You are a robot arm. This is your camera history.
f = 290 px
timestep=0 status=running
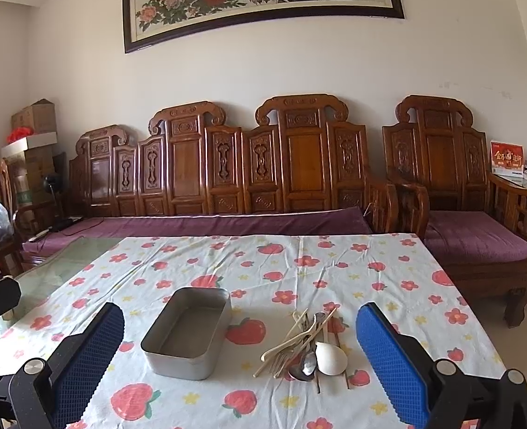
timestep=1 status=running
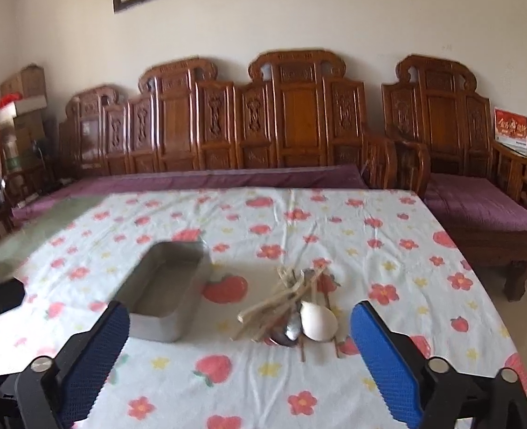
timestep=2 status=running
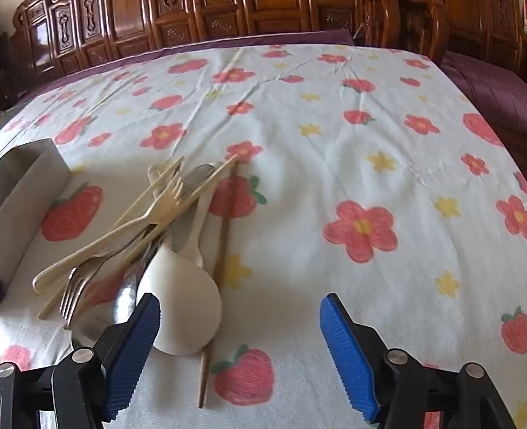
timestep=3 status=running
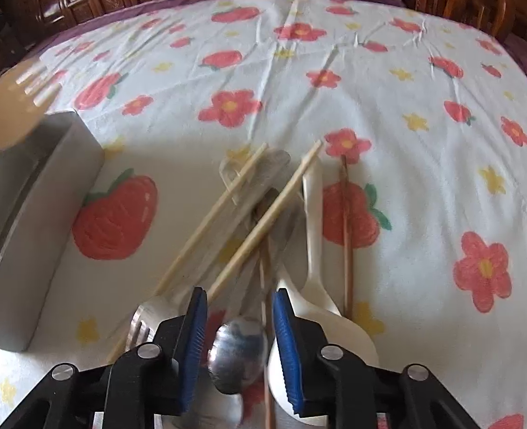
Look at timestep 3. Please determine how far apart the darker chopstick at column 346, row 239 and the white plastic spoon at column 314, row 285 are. Straight line: 1.5 inches.
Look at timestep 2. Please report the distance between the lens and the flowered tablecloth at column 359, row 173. 9.4 inches.
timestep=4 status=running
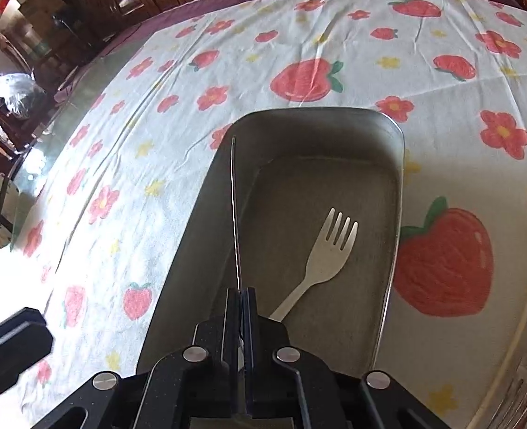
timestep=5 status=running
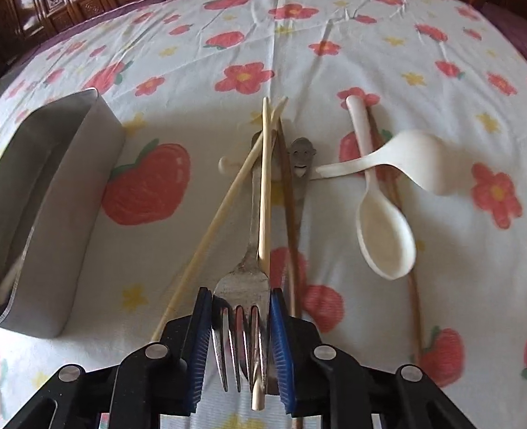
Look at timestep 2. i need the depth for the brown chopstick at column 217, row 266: Estimated at 7.5 inches.
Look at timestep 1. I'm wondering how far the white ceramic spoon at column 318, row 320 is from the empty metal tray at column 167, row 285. Best guess: 11.1 inches.
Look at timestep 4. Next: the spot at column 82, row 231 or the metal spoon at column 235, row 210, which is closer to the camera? It looks like the metal spoon at column 235, row 210 is nearer.
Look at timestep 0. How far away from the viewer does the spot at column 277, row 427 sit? 12.2 inches or so.
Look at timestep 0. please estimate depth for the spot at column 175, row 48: Around 61.0 inches.
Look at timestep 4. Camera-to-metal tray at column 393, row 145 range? That's 6.5 inches.
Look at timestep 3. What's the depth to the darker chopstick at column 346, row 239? Around 6.7 inches.
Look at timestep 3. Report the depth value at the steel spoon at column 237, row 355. It's 4.9 inches away.
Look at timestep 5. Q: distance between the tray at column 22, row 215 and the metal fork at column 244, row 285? 10.0 inches or so.
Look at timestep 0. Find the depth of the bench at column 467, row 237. 38.8 inches or so.
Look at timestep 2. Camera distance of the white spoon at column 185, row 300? The depth is 5.9 inches.
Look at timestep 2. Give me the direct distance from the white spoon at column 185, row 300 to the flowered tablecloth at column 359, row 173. I'd say 6.9 inches.
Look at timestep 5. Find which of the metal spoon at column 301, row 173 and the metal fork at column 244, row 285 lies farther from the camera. The farther one is the metal spoon.
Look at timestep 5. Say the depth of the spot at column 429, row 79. Close to 9.0 inches.
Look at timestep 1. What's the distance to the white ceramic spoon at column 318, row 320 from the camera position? It's roughly 14.7 inches from the lens.
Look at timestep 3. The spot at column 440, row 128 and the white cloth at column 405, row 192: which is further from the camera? The spot at column 440, row 128 is farther.
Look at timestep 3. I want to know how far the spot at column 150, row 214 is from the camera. The camera is 7.7 inches from the spot at column 150, row 214.
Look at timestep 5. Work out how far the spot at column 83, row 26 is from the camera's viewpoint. About 35.4 inches from the camera.
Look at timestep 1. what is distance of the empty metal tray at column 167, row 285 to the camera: The depth is 19.5 inches.
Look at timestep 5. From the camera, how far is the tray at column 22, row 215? It's 8.5 inches away.
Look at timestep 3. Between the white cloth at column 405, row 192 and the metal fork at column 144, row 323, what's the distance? Around 7.3 inches, point to point.
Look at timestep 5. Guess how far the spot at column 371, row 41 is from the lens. Roughly 10.6 inches.
